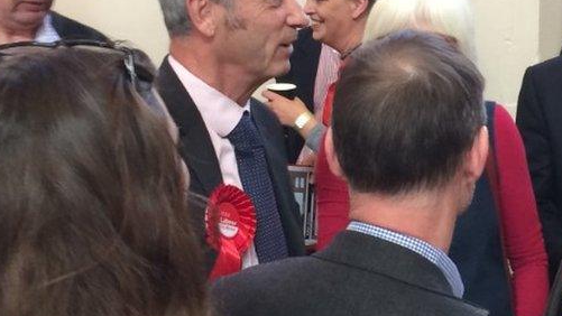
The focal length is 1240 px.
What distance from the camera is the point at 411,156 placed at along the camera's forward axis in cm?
148

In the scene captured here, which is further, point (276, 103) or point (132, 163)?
point (276, 103)

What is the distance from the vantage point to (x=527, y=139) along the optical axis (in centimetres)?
347

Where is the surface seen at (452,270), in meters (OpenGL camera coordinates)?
(0.21, -0.14, -1.54)

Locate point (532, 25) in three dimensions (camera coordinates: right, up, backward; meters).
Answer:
(1.01, 0.53, -4.95)

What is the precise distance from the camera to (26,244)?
1.20 meters

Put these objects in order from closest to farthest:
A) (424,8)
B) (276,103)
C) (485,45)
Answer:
1. (424,8)
2. (276,103)
3. (485,45)

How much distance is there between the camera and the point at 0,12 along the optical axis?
256cm

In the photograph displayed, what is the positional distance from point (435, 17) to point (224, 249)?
33.9 inches

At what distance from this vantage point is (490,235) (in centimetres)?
266

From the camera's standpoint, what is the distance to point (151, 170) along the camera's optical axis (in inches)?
49.1

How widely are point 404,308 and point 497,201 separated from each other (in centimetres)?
135

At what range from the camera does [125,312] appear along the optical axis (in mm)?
1212

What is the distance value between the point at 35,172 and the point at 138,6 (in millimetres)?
4171

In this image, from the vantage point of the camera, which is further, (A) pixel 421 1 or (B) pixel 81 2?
(B) pixel 81 2

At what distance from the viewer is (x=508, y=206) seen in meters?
2.72

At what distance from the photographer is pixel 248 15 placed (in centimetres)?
228

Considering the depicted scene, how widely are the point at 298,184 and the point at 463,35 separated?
0.50 meters

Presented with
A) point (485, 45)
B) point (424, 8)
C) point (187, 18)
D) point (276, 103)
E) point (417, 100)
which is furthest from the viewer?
point (485, 45)

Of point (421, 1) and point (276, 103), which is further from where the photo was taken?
point (276, 103)

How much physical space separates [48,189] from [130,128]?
0.10m

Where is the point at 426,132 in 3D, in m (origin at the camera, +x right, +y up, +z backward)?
(0.17, 0.03, -1.48)

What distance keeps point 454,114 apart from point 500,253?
1.26 m
